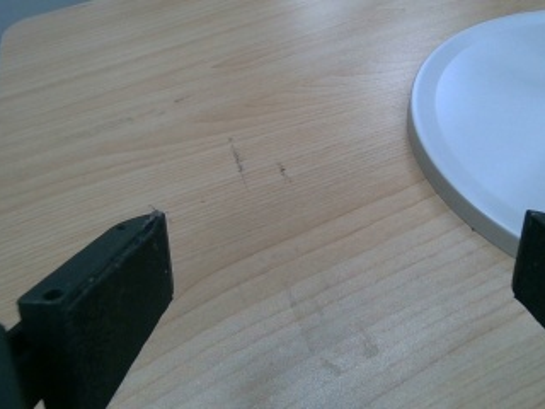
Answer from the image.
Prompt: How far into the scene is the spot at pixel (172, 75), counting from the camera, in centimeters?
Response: Approx. 27 centimeters.

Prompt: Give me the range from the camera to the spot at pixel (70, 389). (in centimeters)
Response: Approx. 6 centimeters.

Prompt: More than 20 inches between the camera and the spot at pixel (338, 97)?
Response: No.

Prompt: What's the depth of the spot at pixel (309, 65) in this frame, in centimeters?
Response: Approx. 26 centimeters.

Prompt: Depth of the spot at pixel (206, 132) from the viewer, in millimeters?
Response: Approx. 231 millimeters.

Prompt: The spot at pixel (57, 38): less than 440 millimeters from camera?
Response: Yes.

